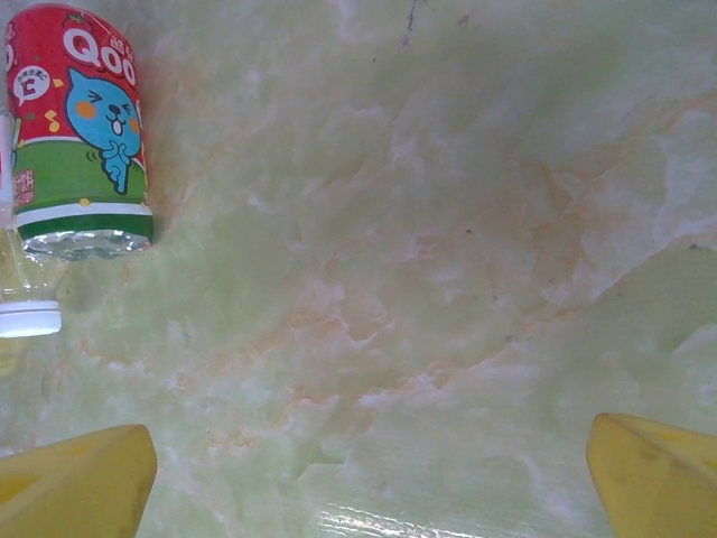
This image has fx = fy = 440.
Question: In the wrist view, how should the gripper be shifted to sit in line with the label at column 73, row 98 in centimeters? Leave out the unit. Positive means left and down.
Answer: [14.3, -6.0]

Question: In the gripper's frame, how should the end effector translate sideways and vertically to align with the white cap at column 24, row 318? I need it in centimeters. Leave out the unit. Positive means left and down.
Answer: [19.3, 5.5]

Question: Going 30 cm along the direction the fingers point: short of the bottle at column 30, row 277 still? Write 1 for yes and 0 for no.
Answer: 0

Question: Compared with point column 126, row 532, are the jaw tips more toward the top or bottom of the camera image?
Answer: top

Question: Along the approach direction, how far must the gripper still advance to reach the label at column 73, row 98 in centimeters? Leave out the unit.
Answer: 15.8

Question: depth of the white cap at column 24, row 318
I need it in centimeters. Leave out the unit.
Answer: 24.4

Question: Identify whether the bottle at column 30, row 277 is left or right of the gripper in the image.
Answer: left

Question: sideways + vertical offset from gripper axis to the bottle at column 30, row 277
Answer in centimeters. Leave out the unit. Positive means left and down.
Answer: [19.2, 3.6]

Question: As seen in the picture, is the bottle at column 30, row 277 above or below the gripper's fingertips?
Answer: above

